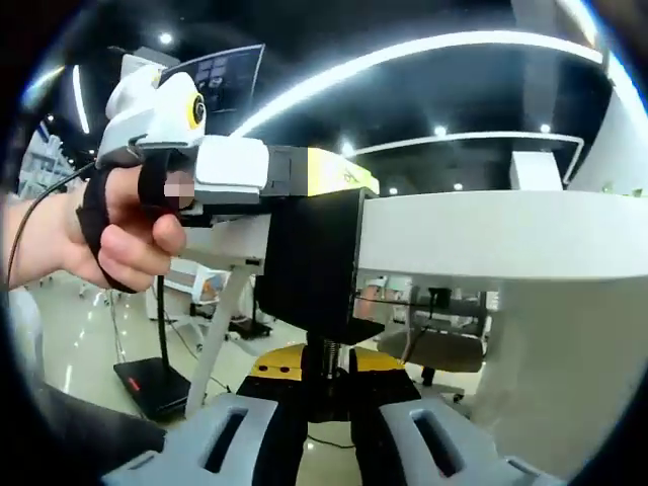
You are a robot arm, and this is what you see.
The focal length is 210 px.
Question: How far apart are the spot at pixel (x=222, y=212) and the spot at pixel (x=301, y=254) in real space, point to point?
[1] 6.1 cm [2] 1.6 cm [3] 11.8 cm [4] 3.1 cm
Answer: [1] 6.1 cm

Question: nearer the camera? the spot at pixel (x=481, y=312) or the spot at pixel (x=155, y=212)
[1] the spot at pixel (x=155, y=212) [2] the spot at pixel (x=481, y=312)
Answer: [1] the spot at pixel (x=155, y=212)

Question: how far is the spot at pixel (x=155, y=212) from the spot at pixel (x=481, y=312) in real life
[1] 549.3 cm [2] 125.8 cm [3] 262.9 cm
Answer: [2] 125.8 cm

Question: How far away does the spot at pixel (x=301, y=254) sit from the point where this was shot?
[1] 8.2 cm [2] 12.8 cm [3] 30.9 cm [4] 19.9 cm
Answer: [1] 8.2 cm

